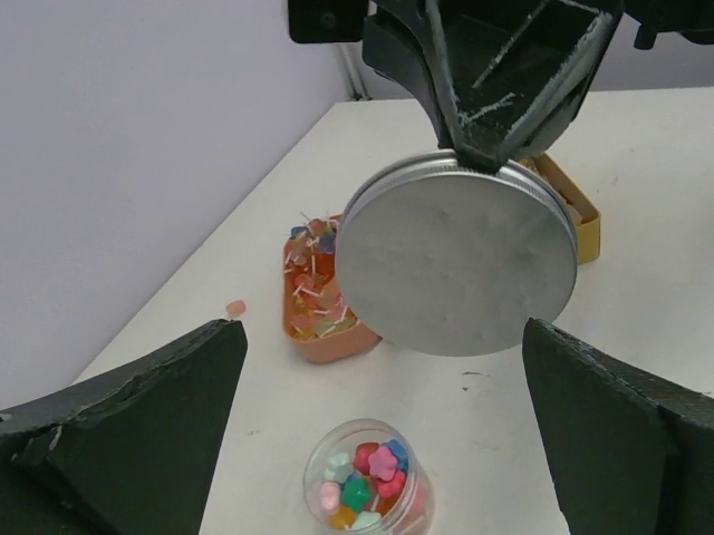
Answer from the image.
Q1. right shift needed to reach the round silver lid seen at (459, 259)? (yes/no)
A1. yes

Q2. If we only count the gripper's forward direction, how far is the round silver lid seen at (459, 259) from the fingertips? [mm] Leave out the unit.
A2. 27

